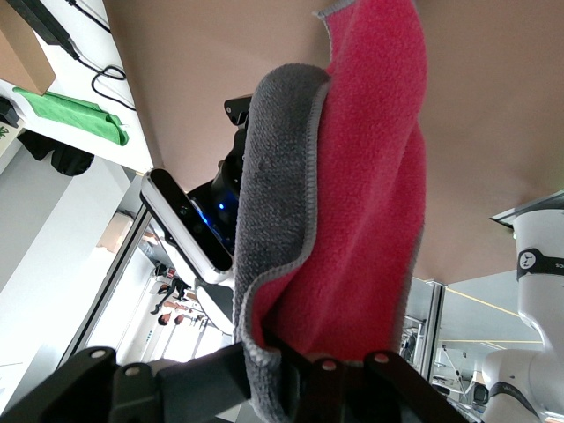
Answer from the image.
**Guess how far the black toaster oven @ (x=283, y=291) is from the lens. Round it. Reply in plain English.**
No black toaster oven in view, so I can't say.

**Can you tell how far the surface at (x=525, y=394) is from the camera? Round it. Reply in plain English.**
It's roughly 61 centimetres from the lens.

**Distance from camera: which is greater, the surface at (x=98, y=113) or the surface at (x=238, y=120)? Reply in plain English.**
The surface at (x=98, y=113), it's more distant.

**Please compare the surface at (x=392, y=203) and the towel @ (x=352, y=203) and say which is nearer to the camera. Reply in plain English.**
That would be the towel @ (x=352, y=203).

